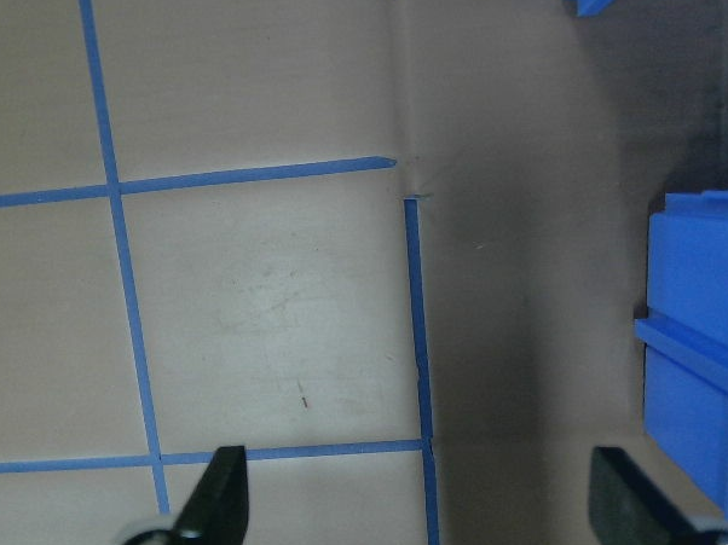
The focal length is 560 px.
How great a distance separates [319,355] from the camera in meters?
0.47

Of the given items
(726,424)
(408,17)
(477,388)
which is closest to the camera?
(726,424)

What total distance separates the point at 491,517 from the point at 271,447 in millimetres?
199

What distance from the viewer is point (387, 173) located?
0.44 metres

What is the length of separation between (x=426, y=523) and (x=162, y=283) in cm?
30.6

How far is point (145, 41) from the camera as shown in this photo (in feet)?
1.44

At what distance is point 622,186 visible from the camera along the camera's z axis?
43.2 cm

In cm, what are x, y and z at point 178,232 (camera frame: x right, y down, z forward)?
(-15.2, -3.3, 45.9)

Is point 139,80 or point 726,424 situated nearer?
point 726,424

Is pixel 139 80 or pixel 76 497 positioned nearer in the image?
pixel 139 80

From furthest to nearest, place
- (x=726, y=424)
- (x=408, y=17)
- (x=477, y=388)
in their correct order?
(x=477, y=388), (x=408, y=17), (x=726, y=424)

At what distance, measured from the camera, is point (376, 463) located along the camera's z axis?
1.568 feet

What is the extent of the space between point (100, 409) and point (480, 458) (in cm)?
33.1

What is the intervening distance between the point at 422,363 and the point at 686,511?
255 mm

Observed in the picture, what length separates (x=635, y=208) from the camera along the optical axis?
434 millimetres

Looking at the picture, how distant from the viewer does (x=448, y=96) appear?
1.412 ft

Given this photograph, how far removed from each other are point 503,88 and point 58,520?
0.54 m

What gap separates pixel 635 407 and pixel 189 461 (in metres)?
0.38

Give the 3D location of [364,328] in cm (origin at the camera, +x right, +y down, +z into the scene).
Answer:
(0.0, 4.6, 46.1)

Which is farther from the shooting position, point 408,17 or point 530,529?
point 530,529

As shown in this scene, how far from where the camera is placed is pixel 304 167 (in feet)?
1.46

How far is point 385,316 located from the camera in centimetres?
45.9

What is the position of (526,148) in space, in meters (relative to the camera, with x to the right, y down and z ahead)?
(0.125, -0.096, 0.432)
